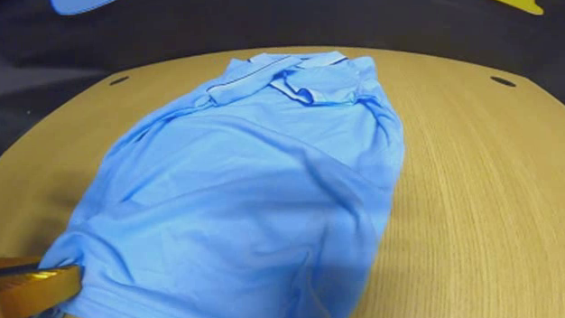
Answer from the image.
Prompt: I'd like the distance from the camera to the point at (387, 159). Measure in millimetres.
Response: About 262 millimetres.

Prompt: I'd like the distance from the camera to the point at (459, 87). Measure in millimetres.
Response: About 440 millimetres.

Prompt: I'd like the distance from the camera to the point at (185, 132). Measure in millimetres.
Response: About 339 millimetres.

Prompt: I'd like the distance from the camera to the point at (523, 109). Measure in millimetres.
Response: About 380 millimetres.

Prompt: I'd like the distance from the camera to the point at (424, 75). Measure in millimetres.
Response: About 487 millimetres.

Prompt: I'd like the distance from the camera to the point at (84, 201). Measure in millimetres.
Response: About 252 millimetres.

